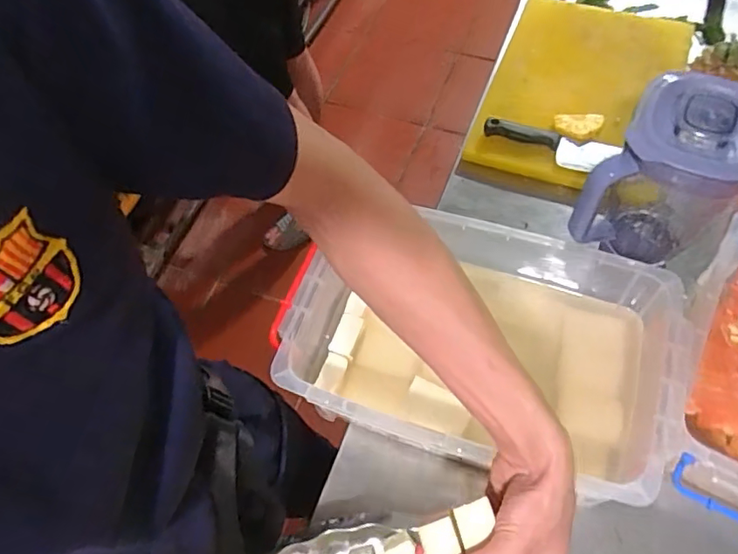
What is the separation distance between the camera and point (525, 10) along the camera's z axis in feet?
3.26

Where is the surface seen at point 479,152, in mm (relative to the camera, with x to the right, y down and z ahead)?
(174, -196, 837)

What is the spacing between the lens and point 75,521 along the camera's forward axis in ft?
1.07

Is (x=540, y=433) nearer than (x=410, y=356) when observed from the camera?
Yes

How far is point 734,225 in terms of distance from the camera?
60.0 centimetres

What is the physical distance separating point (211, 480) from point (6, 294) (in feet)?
0.96

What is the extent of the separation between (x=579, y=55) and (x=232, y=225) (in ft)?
4.09

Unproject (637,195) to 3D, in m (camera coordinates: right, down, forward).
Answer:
(0.387, -0.117, 0.746)

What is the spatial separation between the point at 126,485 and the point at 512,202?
0.63 meters

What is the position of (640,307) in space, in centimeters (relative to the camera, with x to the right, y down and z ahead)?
(31.3, 3.5, 59.8)

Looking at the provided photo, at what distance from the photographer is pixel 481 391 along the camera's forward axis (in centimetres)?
37.6

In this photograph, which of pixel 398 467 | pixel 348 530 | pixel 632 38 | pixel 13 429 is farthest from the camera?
pixel 632 38

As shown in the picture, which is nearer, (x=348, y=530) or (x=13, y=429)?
(x=13, y=429)

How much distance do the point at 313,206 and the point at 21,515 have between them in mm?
233

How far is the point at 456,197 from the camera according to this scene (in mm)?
808

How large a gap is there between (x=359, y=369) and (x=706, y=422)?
1.316 feet

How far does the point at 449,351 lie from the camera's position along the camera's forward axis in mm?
375

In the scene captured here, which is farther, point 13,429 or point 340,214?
point 340,214

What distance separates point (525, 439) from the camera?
0.37 meters

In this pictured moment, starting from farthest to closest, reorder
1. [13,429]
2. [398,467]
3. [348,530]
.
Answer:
1. [398,467]
2. [348,530]
3. [13,429]

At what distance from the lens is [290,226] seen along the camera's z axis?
1.69 meters

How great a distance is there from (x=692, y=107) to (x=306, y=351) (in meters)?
0.48

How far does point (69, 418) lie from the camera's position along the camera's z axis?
314 millimetres
